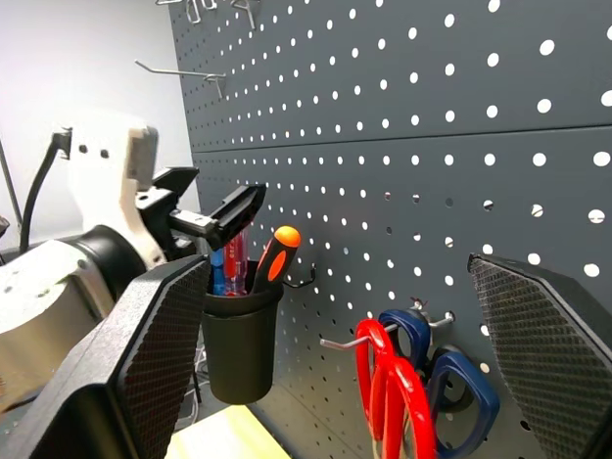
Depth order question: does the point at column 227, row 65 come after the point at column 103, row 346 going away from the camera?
yep
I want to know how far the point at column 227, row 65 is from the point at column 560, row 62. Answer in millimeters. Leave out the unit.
354
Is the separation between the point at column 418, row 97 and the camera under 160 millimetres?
nope
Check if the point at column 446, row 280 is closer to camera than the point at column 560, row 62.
nope
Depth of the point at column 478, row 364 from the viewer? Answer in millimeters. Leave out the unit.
224
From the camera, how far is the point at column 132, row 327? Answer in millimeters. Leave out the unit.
67
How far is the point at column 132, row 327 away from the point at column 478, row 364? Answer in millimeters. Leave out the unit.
213
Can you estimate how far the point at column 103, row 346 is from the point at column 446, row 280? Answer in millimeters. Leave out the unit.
204
